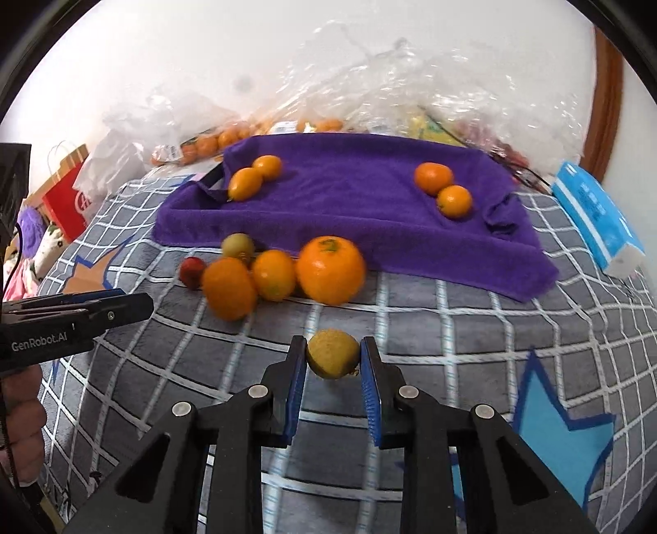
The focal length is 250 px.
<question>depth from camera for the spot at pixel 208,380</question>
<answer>Roughly 12.8 cm.</answer>
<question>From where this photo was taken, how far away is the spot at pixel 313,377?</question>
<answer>13.2 cm or so.</answer>
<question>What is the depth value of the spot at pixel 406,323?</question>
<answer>That's 15.1 cm.</answer>
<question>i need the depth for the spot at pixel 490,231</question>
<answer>Looks like 19.9 cm.</answer>
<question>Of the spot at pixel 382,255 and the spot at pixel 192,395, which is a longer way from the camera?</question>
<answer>The spot at pixel 382,255 is further.</answer>
